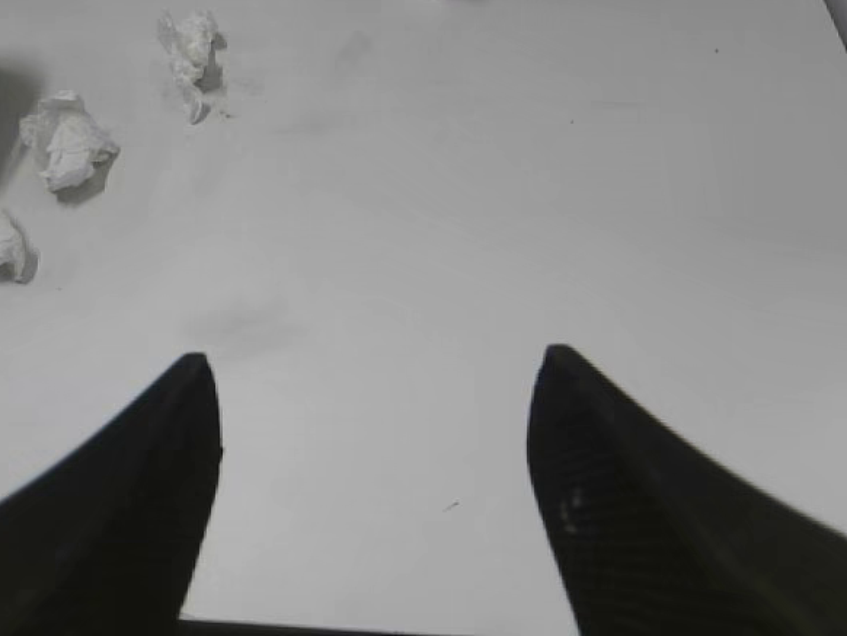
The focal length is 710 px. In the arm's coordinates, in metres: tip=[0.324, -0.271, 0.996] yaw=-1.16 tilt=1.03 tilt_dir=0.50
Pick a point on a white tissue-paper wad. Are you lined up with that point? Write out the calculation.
White tissue-paper wad: pixel (69, 141)
Spot straight below the gripper: (445, 605)
Offset right in the image ~ -0.204 m
Offset up in the image ~ 0.255 m
Image right, in the arm's axes = (cos(yaw), sin(yaw)) = (cos(-1.16), sin(-1.16)) = (0.399, -0.917)
Image up, in the arm's axes = (-sin(yaw), cos(yaw)) = (0.917, 0.399)
Move = offset right * image right + offset up * image up = -0.204 * (0.399, -0.917) + 0.255 * (0.917, 0.399) = (0.152, 0.289) m
Target = tip + move = (0.324, -0.271) + (0.152, 0.289) = (0.476, 0.018) m
Distance to move = sqrt(0.152**2 + 0.289**2) = 0.327 m
Lined up (within 0.02 m)? 0.327 >= 0.02, so no
